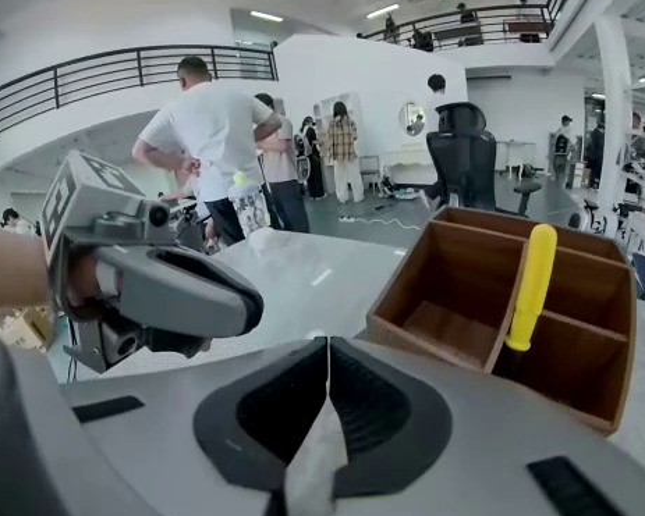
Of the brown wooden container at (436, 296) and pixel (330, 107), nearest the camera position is the brown wooden container at (436, 296).
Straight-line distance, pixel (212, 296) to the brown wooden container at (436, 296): 237 millimeters.
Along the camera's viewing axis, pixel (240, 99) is 920 millimeters out.
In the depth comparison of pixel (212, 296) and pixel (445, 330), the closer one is pixel (212, 296).
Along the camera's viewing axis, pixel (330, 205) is 3476 millimeters out.
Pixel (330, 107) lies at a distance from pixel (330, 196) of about 1819 millimeters.
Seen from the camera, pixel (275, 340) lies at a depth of 346 millimeters.
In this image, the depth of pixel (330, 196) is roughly 3938 millimeters.
